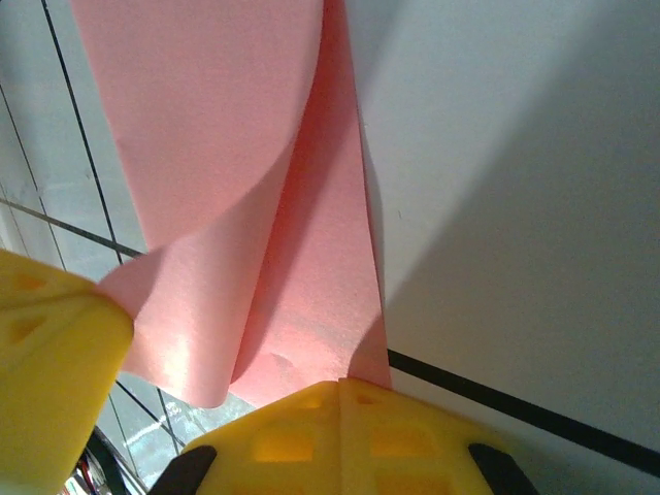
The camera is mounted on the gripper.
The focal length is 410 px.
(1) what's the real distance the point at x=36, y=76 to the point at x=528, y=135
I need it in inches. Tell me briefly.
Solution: Around 7.6 in.
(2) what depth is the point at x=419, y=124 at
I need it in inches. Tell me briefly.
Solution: The point at x=419, y=124 sits about 2.3 in away.
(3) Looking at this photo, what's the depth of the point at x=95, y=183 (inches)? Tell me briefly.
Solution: Somewhere near 6.3 in.
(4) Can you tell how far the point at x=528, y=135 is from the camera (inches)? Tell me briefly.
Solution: I'd estimate 2.0 in.
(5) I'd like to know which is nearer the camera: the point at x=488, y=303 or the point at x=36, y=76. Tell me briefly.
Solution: The point at x=488, y=303.
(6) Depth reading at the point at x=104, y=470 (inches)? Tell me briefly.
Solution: Looks like 14.6 in.
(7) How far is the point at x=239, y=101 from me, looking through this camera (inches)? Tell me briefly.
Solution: It's about 3.2 in away.
